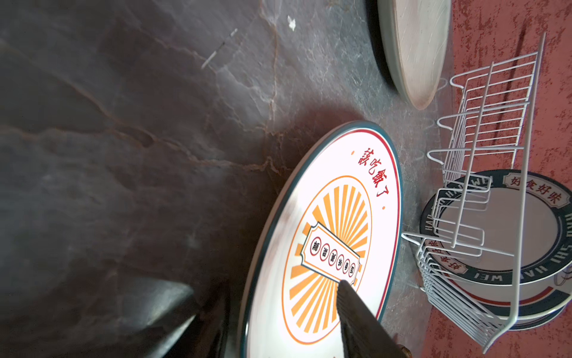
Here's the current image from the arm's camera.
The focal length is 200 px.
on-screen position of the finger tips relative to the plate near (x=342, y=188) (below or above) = Below
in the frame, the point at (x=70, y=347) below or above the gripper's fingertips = Below
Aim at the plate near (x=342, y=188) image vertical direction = Up
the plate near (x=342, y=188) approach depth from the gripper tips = 73 millimetres
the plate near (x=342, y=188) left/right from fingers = Right: 45 millimetres
